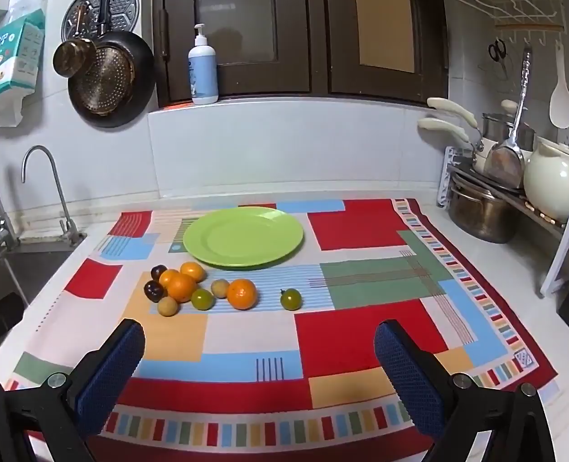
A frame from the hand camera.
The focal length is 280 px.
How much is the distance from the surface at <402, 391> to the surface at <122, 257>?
about 0.512 m
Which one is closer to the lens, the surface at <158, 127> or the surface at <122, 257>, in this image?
the surface at <122, 257>
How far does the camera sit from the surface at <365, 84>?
about 0.600 m
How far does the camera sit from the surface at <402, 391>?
about 0.081 m
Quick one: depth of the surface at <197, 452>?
about 0.182 m
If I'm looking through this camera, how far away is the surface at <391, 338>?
about 0.095 m
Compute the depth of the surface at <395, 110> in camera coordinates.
about 0.573 m
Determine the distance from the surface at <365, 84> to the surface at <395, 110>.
about 0.102 m
